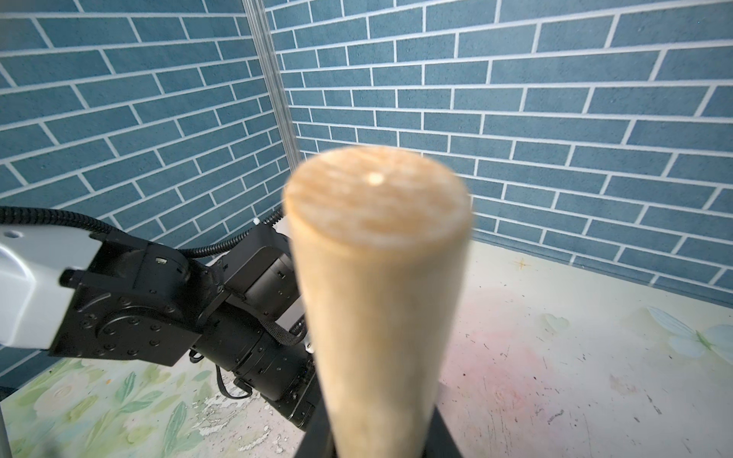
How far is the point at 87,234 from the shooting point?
6.28 inches

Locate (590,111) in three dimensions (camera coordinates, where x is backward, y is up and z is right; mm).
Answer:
(-412, 189, 353)

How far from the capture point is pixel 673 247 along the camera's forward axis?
440 mm

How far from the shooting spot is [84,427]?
14.61 inches

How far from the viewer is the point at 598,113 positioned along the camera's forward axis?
0.409 meters

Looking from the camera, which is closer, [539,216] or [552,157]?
[552,157]

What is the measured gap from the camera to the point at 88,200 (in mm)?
484

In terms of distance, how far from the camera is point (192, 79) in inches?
22.81

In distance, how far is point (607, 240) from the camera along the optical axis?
487 millimetres

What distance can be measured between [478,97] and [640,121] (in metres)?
0.240

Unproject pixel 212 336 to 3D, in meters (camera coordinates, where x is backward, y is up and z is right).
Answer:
(-0.208, -0.074, -0.128)

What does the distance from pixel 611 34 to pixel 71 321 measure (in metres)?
0.641

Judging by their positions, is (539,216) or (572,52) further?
(539,216)

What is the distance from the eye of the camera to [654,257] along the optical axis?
461mm

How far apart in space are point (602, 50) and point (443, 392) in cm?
51.2

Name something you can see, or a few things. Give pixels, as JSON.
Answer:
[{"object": "wooden handle", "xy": [376, 277]}]

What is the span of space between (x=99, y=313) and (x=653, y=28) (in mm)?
647

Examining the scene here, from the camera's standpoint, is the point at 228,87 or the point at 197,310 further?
the point at 228,87
